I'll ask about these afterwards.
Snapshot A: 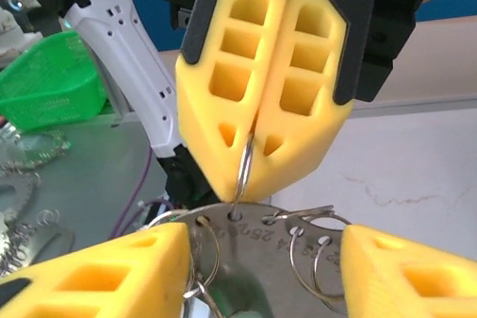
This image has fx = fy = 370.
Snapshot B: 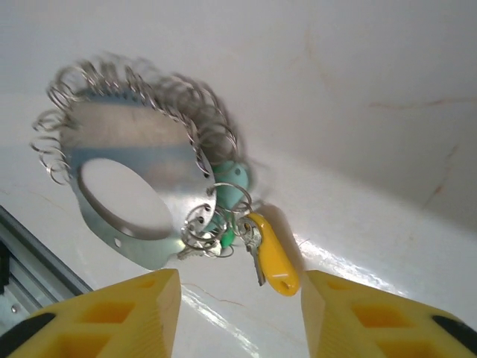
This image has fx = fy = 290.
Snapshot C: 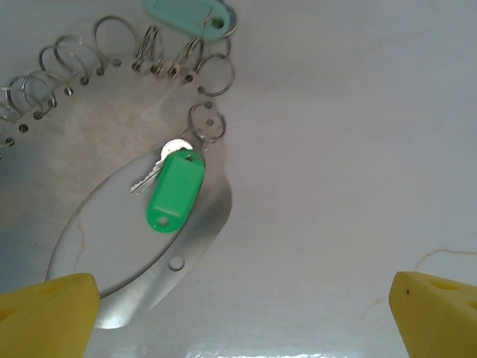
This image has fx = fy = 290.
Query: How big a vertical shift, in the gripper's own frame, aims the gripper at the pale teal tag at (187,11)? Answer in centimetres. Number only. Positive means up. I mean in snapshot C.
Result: 8.5
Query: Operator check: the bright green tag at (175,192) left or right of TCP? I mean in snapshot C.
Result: left
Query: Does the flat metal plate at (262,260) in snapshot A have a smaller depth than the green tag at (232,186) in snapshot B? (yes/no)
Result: Yes
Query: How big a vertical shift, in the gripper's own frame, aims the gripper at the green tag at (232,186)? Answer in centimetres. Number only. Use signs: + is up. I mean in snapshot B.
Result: 0.2
